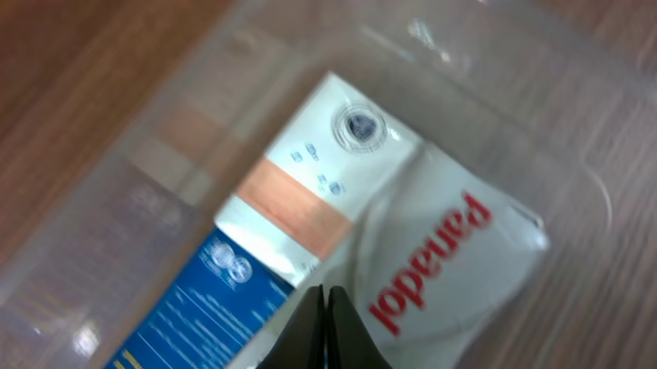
- range offset pixel 519,92 behind pixel 200,256: 0.053 metres
- pixel 261,341 z distance from camera: 0.125 metres
- pixel 244,155 camera range: 0.177 metres
- camera range to pixel 76,278: 0.165 metres
- pixel 535,103 distance to camera: 0.183 metres
- pixel 76,278 distance from pixel 535,103: 0.258 metres
- pixel 105,109 range from camera: 0.182 metres
